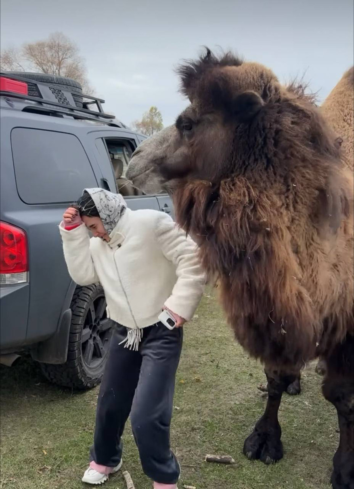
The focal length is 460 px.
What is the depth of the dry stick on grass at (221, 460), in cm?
324.0
